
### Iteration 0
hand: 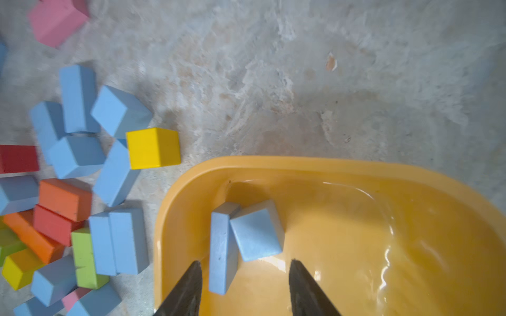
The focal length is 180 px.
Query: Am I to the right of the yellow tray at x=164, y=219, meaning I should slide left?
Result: yes
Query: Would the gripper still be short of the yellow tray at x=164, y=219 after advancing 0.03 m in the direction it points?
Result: no

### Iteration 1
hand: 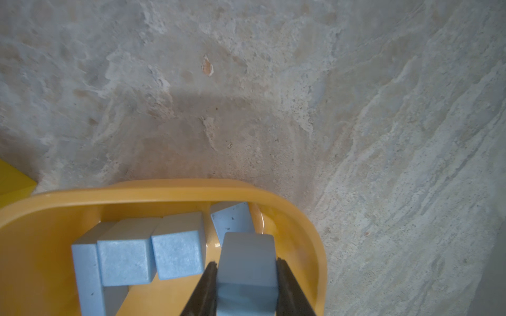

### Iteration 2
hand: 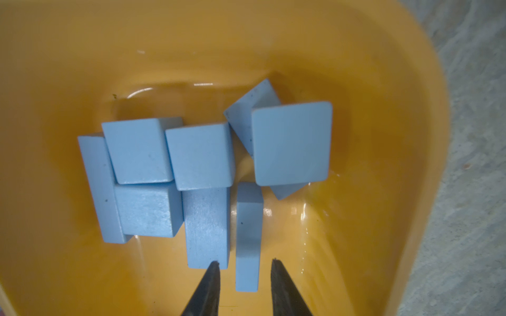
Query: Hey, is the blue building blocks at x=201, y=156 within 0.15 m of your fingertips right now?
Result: yes
